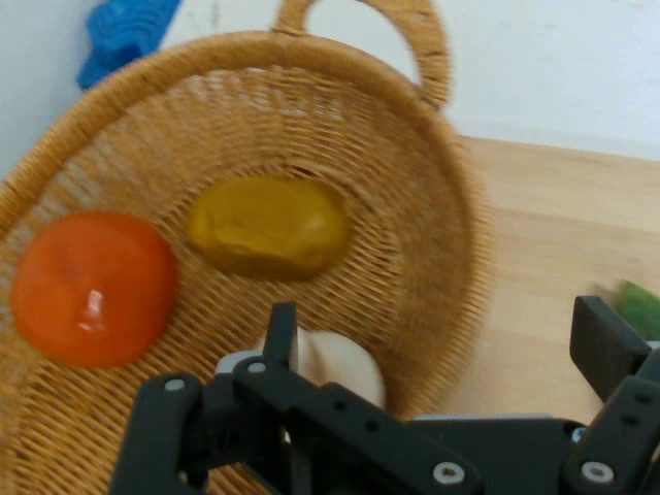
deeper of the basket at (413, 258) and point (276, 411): the basket at (413, 258)
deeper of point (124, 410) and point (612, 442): point (124, 410)
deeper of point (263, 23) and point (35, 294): point (263, 23)
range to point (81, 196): 0.37 m
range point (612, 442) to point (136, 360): 0.31 m
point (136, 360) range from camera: 0.36 m
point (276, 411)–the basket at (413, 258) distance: 0.23 m
